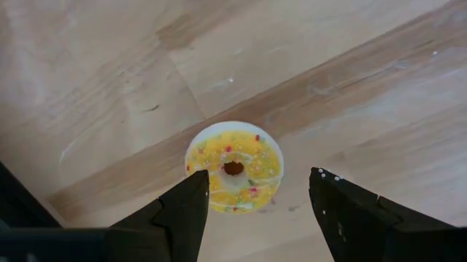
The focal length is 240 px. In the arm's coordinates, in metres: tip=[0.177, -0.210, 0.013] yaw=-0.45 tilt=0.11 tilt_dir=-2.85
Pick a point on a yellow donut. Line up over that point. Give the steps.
Yellow donut: pixel (233, 167)
Going straight down, the gripper lands at: (257, 167)
Offset right in the picture ≈ -0.012 m
Offset up in the picture ≈ -0.003 m
Picture right, in the arm's axes = (cos(yaw), sin(yaw)) = (cos(-0.45), sin(-0.45)) = (0.900, -0.435)
Picture up, in the arm's axes = (-sin(yaw), cos(yaw)) = (0.435, 0.900)
Move = offset right · picture right + offset up · picture up = -0.012 · (0.900, -0.435) + (-0.003) · (0.435, 0.900) = (-0.012, 0.003) m
New position = tip + move = (0.177, -0.210) + (-0.012, 0.003) = (0.165, -0.207) m
Distance to move = √((-0.012)² + 0.003²) = 0.012 m
Lined up before the move (within 0.02 m)? 0.012 < 0.02, so yes
